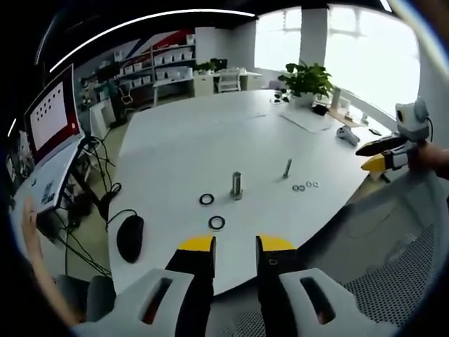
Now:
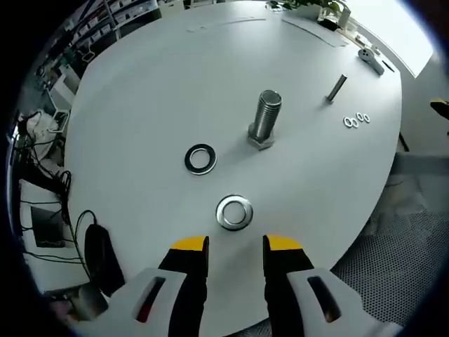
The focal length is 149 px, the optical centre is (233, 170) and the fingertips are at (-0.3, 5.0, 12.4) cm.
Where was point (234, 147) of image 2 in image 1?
[224, 196]
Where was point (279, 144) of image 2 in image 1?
[246, 198]
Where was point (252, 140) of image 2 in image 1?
[232, 194]
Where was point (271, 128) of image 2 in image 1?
[239, 189]
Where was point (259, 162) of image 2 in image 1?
[234, 205]
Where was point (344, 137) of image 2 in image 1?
[289, 196]
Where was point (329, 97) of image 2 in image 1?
[284, 174]
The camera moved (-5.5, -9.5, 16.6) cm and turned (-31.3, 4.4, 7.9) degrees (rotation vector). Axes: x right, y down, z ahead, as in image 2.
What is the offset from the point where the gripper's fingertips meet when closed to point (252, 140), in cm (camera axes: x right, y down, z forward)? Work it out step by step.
Same point in image 1: (232, 194)
Lens distortion: small
Corrected for the turn = (232, 194) rotated by (31.3, -4.4, -7.9) degrees = (217, 110)
Parallax in x = 217 − 252 = -35 px
Pixels from centre = 217 − 233 = -16 px
Depth = (focal length × move right − pixels from centre × move ahead) / parallax = (149 × (-5.5) − (-16) × 16.6) / (-35) = (-819.5 − (-265.6)) / (-35) = -553.9 / (-35) = 15.8 cm
Right of the camera = (x − centre x) × depth / focal length = (252 − 233) × 15.8 / 149 = 2.0 cm
Down from the camera = (y − centre y) × depth / focal length = (140 − 170) × 15.8 / 149 = -3.2 cm
Offset = (right, down, depth) − fingertips = (2.0, -3.2, 15.8) − (-0.3, 5.0, 12.4) = (2.3, -8.2, 3.4) cm
Between the fingers? no
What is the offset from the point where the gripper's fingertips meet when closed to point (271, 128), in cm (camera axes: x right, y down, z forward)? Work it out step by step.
Same point in image 1: (239, 189)
Lens distortion: small
Corrected for the turn = (239, 189) rotated by (31.3, -4.4, -7.9) degrees = (224, 104)
Parallax in x = 224 − 271 = -47 px
Pixels from centre = 224 − 233 = -9 px
Depth = (focal length × move right − pixels from centre × move ahead) / parallax = (149 × (-5.5) − (-9) × 16.6) / (-47) = (-819.5 − (-149.4)) / (-47) = -670.1 / (-47) = 14.3 cm
Right of the camera ≈ 3.8 cm
Down from the camera ≈ -4.2 cm
Offset = (right, down, depth) − fingertips = (3.8, -4.2, 14.3) − (-0.3, 5.0, 12.4) = (4.1, -9.2, 1.9) cm
Between the fingers? no
